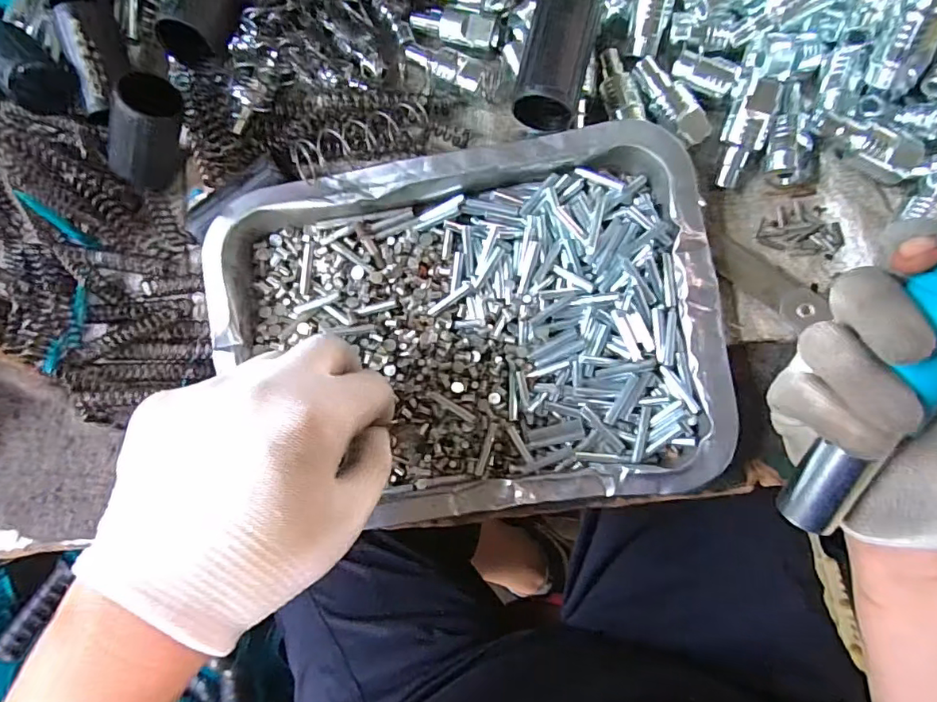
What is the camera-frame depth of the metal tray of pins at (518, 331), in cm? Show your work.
Edges: (215, 371), (717, 280)
Physical span across the line of sight: about 26.5 cm
Apparent span = sqrt((717 - 215)^2 + (371 - 280)^2) = 510 px
Focal length: about 530 px
Distance = focal length * physical span / apparent span = 530 * 26.5 / 510 = 27.5 cm
